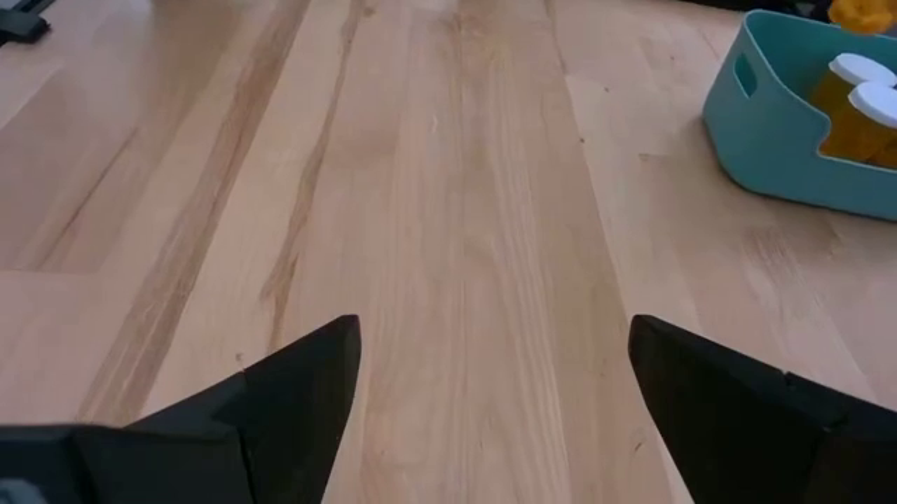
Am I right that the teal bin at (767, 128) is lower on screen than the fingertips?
No.
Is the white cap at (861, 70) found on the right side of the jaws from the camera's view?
yes
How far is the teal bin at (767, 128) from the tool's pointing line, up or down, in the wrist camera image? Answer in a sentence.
Shift 2.8cm up to line up.
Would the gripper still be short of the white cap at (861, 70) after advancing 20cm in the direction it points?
yes
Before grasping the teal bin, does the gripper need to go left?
no
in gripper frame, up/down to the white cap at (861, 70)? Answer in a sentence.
Go 6.6cm up.
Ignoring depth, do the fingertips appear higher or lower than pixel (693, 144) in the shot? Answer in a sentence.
The fingertips are lower in the shot.
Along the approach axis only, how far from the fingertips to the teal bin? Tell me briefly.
22.1cm from the fingertips.
